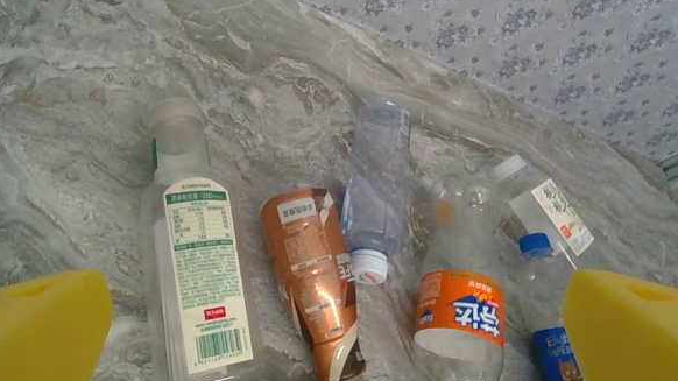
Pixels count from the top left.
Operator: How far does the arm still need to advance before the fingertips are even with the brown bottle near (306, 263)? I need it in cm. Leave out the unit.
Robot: 18.0
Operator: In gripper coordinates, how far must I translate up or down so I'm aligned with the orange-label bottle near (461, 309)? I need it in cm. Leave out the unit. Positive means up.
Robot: -21.1
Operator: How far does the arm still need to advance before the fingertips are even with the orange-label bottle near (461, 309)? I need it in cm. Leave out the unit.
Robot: 19.0
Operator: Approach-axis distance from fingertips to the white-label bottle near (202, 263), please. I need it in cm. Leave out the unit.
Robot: 14.4
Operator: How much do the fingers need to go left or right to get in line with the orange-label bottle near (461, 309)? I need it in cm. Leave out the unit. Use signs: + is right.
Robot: 9.9
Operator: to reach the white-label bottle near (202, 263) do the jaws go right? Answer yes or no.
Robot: No.
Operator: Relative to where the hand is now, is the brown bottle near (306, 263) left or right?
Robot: left
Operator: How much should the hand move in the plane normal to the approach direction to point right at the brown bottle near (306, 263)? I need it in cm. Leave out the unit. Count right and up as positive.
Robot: -1.9, -15.6
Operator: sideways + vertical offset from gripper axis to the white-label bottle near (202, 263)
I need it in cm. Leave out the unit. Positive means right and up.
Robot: -8.0, -12.4
